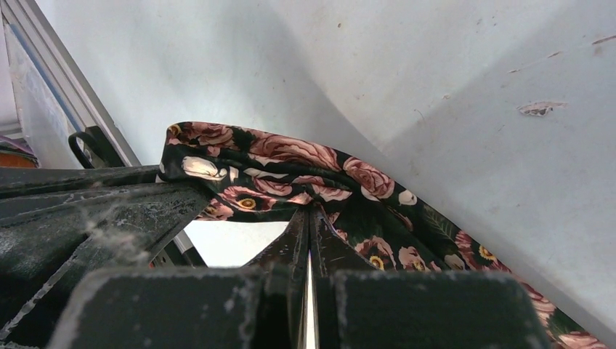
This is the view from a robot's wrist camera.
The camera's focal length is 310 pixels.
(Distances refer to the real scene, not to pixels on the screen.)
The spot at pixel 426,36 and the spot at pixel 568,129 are 2.0 inches apart.
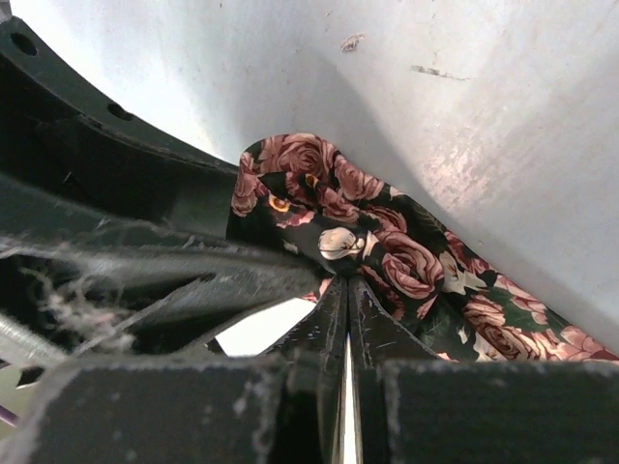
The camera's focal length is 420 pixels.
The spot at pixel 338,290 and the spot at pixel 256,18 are 4.3 inches apart.
